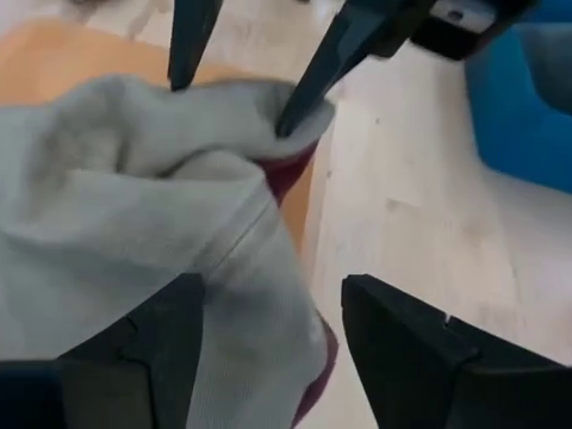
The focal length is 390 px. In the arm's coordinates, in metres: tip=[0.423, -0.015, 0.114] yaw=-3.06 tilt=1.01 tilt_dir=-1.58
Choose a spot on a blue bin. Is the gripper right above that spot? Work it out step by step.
Blue bin: pixel (541, 144)
Spot straight below the gripper: (264, 300)
Gap right in the image ≈ 0.230 m
Gap up in the image ≈ 0.166 m
Image right, in the arm's axes = (cos(yaw), sin(yaw)) = (cos(-3.06), sin(-3.06)) = (-0.997, -0.082)
Image up, in the arm's axes = (-sin(yaw), cos(yaw)) = (0.082, -0.997)
Move = gap right × image right + gap up × image up = 0.230 × (-0.997, -0.082) + 0.166 × (0.082, -0.997) = (-0.216, -0.184) m
New position = tip + move = (0.423, -0.015) + (-0.216, -0.184) = (0.207, -0.199) m
Length of the move = √((-0.216)² + (-0.184)²) = 0.284 m
Lined up (within 0.02 m)? 0.284 ≥ 0.02, so no
